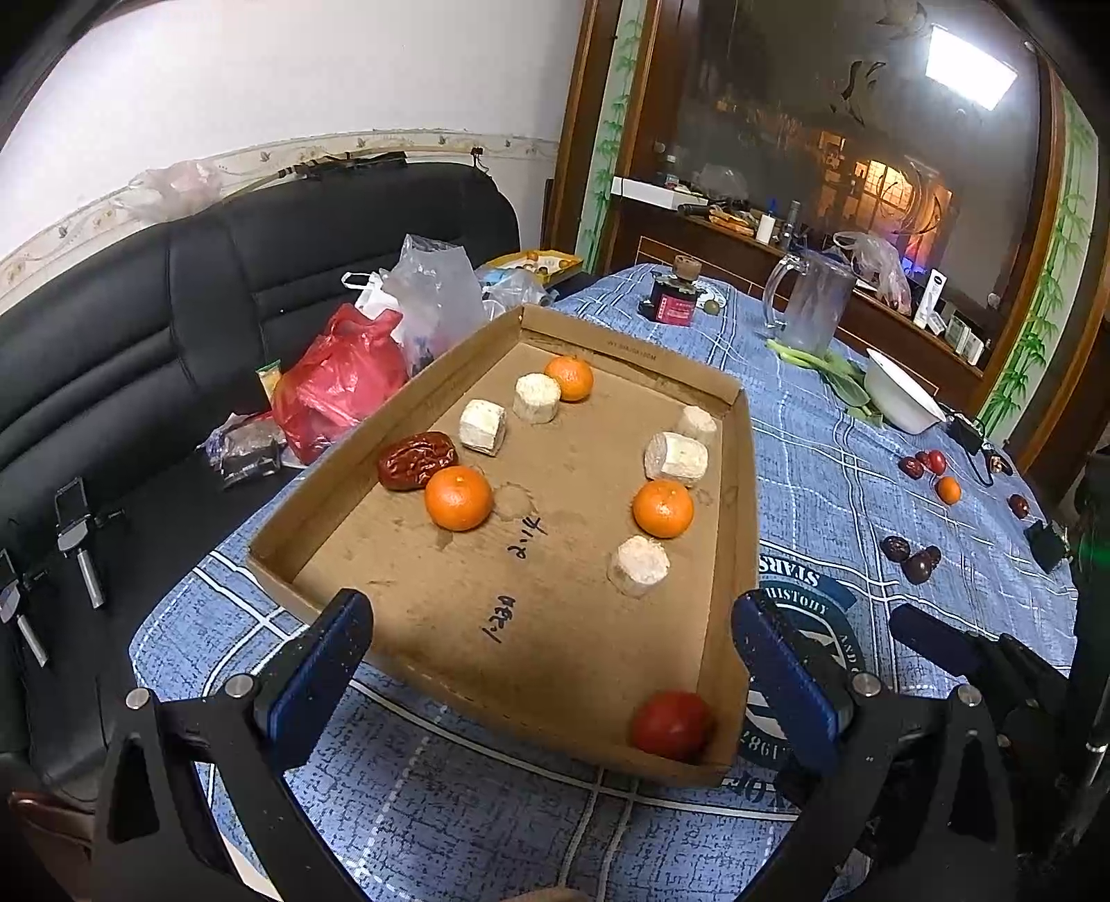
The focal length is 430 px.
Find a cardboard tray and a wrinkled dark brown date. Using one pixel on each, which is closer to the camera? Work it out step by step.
Cardboard tray: at (564, 674), depth ~ 16.8 cm
Wrinkled dark brown date: at (406, 465), depth ~ 21.4 cm
Comparison: 16.8 < 21.4
Answer: cardboard tray
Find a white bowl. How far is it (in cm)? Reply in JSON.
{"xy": [895, 393], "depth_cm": 39.5}
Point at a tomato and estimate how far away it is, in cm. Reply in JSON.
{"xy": [672, 724], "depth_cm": 13.6}
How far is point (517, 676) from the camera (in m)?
0.164
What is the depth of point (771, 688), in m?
0.080
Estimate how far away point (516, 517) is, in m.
0.226
